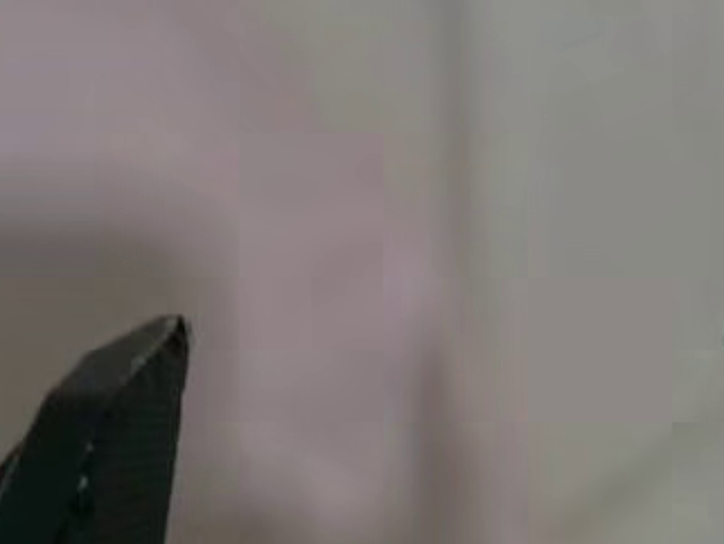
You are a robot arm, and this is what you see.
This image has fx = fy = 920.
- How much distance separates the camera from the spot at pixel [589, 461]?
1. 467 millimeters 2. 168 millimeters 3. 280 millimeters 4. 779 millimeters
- 3.
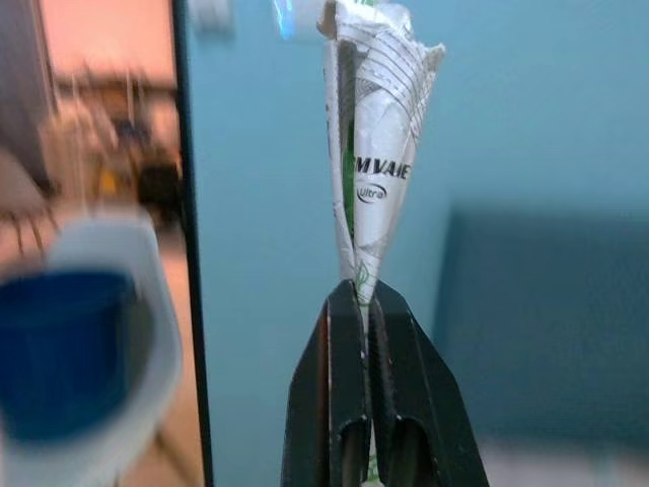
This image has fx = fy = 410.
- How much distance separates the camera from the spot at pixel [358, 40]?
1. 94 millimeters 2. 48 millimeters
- 1.
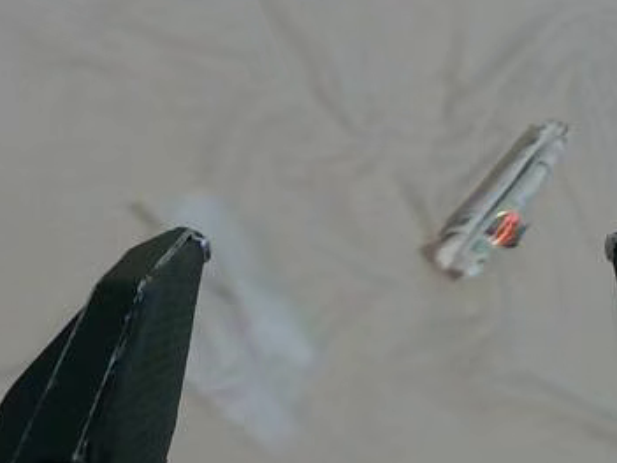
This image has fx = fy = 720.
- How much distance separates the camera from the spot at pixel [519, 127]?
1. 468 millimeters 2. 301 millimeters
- 1.
